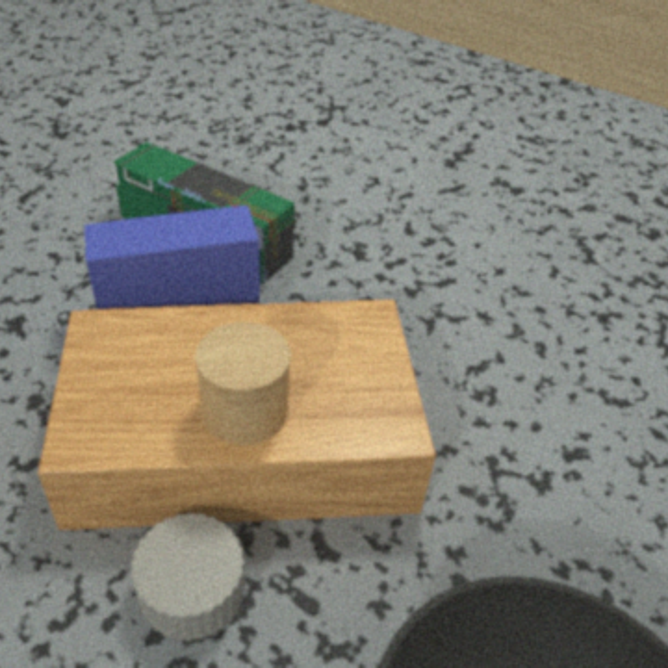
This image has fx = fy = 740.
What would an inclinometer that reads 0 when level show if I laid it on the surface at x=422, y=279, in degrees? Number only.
0

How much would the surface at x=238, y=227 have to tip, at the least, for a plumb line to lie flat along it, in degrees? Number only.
90

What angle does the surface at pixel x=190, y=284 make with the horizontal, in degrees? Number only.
90

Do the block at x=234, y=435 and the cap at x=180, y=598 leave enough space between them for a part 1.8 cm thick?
No

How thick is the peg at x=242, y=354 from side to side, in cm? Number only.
4.0

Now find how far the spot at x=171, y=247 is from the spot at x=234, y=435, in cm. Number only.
12.0

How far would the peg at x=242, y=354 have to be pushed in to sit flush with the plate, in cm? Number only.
3.6

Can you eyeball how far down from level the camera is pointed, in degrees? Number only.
44

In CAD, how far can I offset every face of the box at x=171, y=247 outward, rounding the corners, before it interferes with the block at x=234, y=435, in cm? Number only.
1.6

